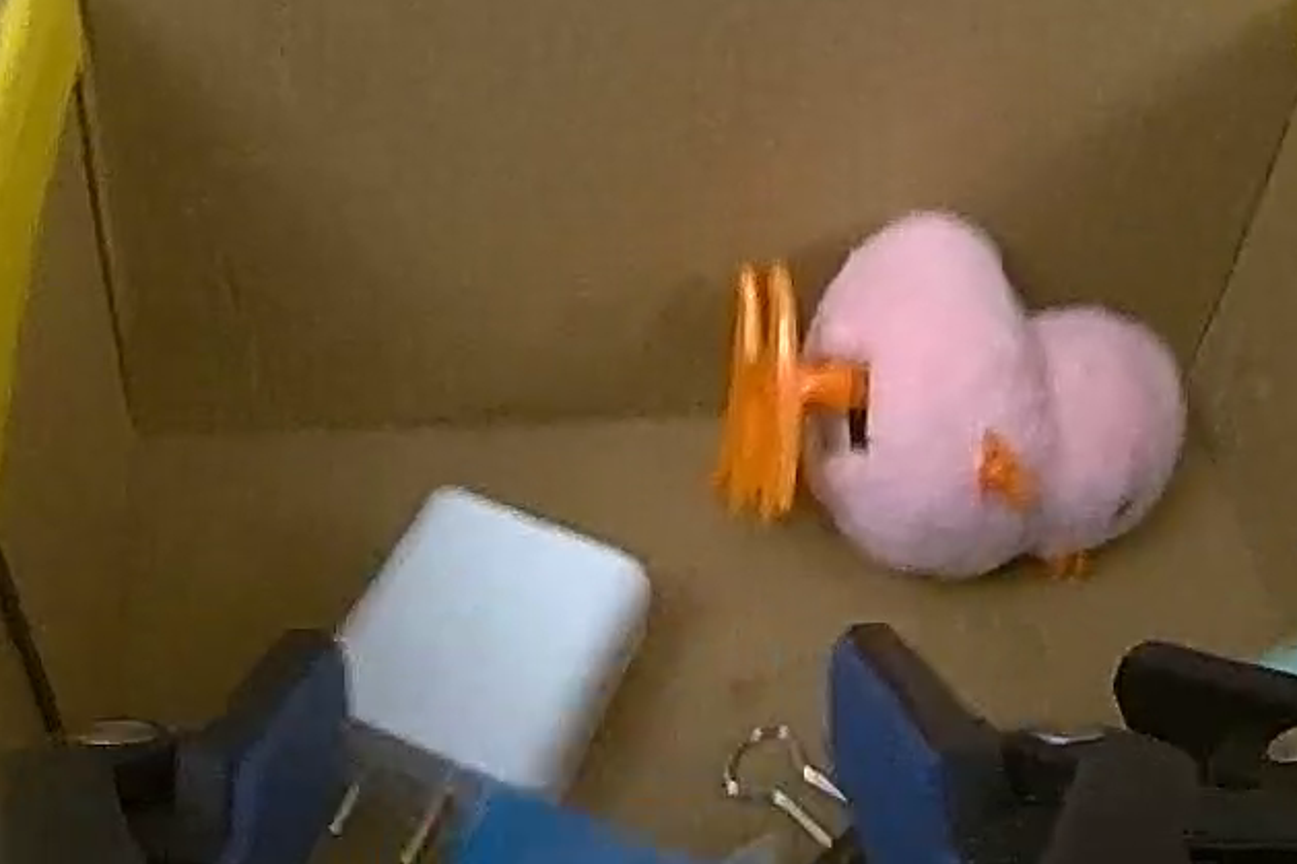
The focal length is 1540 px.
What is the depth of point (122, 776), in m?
0.10
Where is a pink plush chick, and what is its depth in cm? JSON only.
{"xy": [994, 407], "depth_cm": 27.0}
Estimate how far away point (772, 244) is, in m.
0.29
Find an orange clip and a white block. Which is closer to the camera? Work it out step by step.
Orange clip: pixel (768, 396), depth ≈ 27.8 cm
White block: pixel (500, 634), depth ≈ 25.3 cm
Compare the depths: 25.3 < 27.8
Closer: white block
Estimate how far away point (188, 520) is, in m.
0.29
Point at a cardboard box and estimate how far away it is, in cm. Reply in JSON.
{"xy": [1025, 87], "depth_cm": 27.7}
